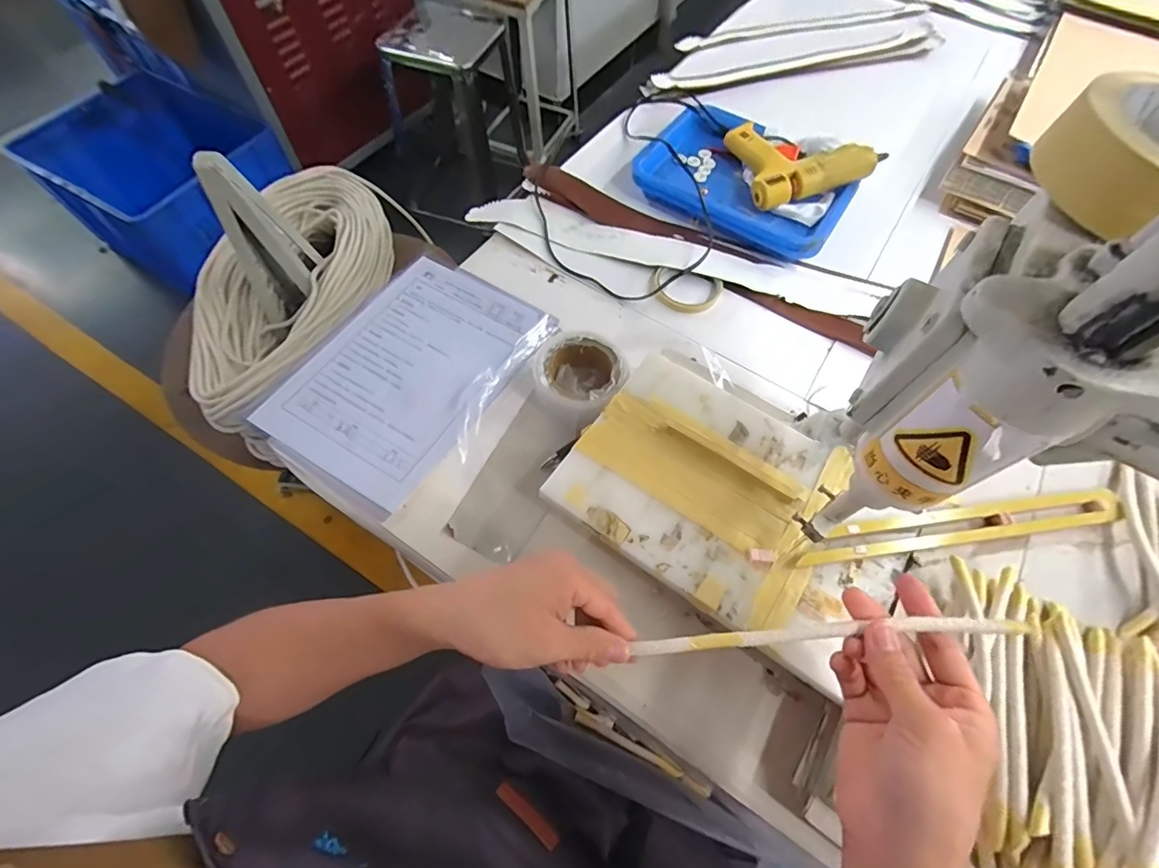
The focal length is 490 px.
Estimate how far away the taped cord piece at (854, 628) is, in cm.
31.6
